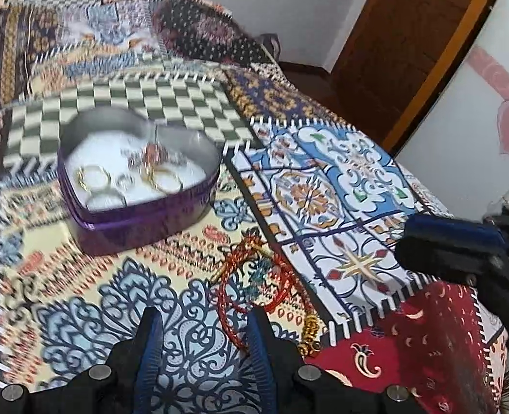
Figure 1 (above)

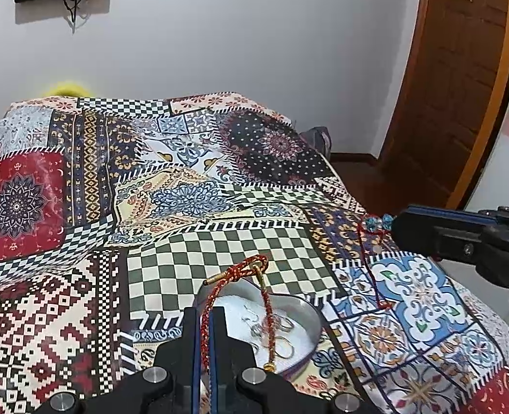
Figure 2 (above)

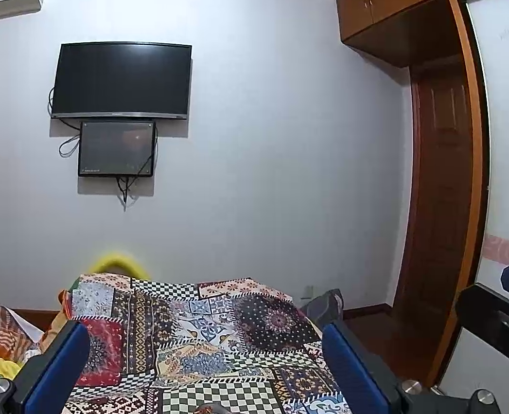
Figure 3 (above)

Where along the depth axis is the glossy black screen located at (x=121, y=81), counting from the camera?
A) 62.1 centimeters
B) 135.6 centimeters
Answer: B
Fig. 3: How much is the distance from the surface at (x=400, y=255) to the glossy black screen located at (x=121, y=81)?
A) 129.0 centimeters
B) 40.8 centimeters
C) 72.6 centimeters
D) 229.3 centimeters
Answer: D
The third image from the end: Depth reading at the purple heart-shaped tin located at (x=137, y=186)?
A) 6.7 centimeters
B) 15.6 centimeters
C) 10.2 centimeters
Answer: B
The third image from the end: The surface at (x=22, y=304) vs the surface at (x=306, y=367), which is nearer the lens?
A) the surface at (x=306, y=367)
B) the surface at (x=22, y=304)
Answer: A
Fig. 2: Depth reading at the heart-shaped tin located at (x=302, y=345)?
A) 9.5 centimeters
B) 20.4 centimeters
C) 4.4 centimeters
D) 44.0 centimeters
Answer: B
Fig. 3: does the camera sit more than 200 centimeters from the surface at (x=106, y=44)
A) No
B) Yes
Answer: A
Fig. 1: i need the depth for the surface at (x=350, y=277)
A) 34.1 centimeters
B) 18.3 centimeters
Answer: B
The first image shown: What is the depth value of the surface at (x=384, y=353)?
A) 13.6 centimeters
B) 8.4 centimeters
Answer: A
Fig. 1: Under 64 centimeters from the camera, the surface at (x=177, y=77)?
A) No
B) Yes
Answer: B
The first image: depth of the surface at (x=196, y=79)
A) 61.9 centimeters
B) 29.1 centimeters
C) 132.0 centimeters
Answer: B
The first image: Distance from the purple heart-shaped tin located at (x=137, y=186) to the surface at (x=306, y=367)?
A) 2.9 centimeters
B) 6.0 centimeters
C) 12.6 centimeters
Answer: C
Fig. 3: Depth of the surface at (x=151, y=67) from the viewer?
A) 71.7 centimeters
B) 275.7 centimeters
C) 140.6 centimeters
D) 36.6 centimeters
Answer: C
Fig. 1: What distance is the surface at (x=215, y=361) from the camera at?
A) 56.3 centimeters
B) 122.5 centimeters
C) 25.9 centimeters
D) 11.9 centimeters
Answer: D
